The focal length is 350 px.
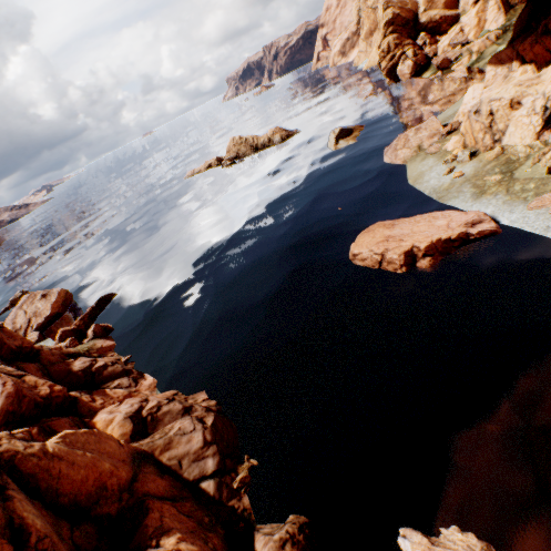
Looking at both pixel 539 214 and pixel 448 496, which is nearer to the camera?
pixel 448 496

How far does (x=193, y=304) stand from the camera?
59.8 ft

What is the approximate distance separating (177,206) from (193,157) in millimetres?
31621

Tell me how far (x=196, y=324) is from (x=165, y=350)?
72.3 inches

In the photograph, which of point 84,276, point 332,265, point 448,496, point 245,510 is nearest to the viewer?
point 448,496

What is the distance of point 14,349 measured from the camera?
12870mm

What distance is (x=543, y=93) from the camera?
1464cm

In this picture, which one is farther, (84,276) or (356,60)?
(356,60)

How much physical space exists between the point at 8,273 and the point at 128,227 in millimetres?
22840

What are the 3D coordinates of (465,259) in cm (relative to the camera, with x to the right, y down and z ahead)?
(656, -53, 1282)

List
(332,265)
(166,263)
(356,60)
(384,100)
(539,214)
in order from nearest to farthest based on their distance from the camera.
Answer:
(539,214) < (332,265) < (166,263) < (384,100) < (356,60)

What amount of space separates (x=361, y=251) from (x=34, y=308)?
72.9 feet

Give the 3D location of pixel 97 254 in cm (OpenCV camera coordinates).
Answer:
(-1851, -214, 3554)

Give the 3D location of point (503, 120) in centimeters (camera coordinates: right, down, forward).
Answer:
(975, -667, 1602)

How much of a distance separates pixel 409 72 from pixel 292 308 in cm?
3818

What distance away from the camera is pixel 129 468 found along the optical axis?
25.8 ft

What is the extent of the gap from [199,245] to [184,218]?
8756 mm

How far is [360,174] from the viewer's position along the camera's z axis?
935 inches

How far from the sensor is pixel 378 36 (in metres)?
71.0

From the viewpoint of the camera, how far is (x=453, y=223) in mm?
13887

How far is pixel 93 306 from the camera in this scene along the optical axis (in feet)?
72.6

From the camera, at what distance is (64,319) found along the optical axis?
23.9 metres

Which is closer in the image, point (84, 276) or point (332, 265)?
point (332, 265)
